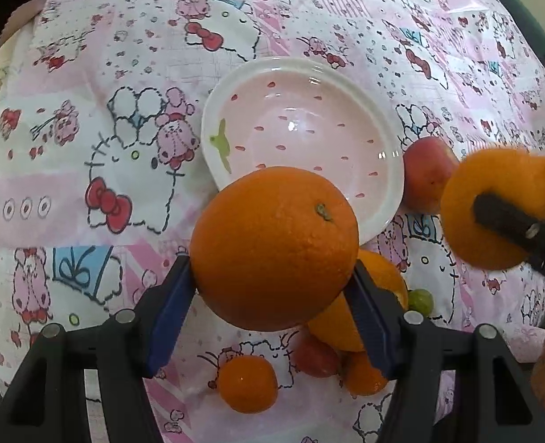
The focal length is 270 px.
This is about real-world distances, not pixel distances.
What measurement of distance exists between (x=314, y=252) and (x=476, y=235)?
0.109m

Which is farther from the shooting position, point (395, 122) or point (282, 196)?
point (395, 122)

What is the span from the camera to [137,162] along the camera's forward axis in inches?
7.87

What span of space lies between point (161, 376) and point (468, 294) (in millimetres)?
333

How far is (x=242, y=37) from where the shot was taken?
0.261 metres

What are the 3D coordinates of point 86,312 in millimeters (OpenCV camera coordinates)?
(-132, 69, 157)

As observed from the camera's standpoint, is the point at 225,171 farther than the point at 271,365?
Yes

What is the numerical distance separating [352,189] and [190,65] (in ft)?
0.670

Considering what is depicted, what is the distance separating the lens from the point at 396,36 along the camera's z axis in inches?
13.34

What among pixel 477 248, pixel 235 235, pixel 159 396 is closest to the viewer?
pixel 235 235

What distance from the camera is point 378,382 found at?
17.8cm

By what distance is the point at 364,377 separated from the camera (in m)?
0.181

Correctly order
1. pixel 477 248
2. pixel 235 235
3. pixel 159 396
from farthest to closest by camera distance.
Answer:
1. pixel 159 396
2. pixel 477 248
3. pixel 235 235

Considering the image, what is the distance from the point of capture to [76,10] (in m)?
0.195

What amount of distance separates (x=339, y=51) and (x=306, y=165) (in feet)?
0.616

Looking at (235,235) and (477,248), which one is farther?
(477,248)

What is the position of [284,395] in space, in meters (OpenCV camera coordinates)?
(0.010, 0.141, 0.190)

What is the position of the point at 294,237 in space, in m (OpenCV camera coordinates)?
(0.007, 0.005, 0.085)

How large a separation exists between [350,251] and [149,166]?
0.175m

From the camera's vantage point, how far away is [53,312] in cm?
14.8

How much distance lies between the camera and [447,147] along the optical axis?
9.54 inches

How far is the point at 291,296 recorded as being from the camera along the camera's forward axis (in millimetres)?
90

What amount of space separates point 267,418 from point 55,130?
0.986 ft
